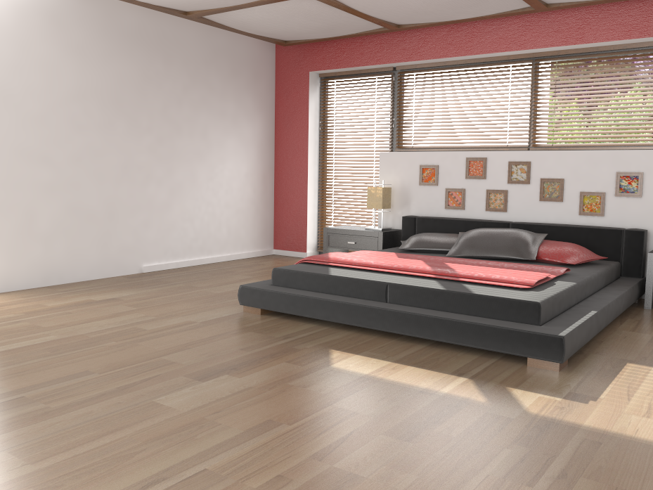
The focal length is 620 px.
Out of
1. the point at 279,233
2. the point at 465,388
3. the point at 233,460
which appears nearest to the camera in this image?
the point at 233,460

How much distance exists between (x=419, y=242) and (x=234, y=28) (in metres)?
2.81

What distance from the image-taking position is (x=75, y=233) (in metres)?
5.33

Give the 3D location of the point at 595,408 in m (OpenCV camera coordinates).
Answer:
(1.12, 0.68, 2.61)

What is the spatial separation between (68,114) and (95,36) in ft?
2.41

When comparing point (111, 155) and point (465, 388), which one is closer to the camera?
point (465, 388)

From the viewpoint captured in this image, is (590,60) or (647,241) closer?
(647,241)

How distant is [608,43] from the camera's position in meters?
5.22

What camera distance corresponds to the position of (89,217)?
17.8 ft

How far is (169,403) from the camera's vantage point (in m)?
2.60

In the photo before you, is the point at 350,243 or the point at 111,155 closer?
the point at 111,155

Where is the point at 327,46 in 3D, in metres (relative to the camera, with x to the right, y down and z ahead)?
(0.01, -2.17, 6.78)

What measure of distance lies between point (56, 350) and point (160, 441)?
1396mm

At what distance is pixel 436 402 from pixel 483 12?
3.81 metres

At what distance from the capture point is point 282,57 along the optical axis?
7.15 metres

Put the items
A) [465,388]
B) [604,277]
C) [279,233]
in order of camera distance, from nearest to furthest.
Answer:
[465,388] < [604,277] < [279,233]

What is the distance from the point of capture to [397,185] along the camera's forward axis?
6293 millimetres

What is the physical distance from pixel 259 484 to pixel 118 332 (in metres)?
2.06

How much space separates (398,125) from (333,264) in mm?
2709

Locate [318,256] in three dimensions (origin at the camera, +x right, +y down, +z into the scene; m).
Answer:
(-0.06, 0.08, 4.58)

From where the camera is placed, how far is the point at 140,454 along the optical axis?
2.13 meters

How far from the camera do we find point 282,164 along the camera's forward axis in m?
7.28

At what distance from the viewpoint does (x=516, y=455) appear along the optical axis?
7.08ft
